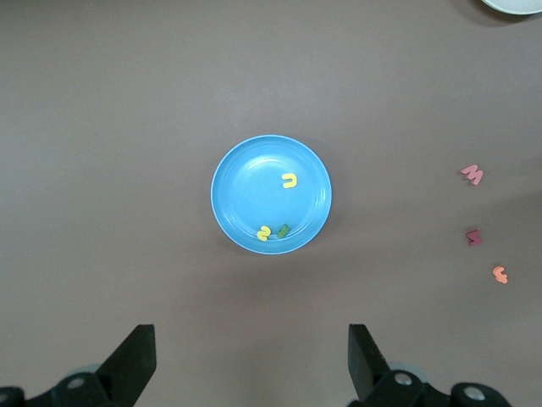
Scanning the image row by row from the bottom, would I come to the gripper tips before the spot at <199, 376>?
no
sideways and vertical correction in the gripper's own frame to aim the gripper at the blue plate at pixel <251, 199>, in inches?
left: 1.1 in, up: 1.6 in
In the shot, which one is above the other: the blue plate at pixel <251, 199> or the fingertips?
the blue plate at pixel <251, 199>
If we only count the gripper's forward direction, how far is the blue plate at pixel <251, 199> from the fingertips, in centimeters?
39.9 cm
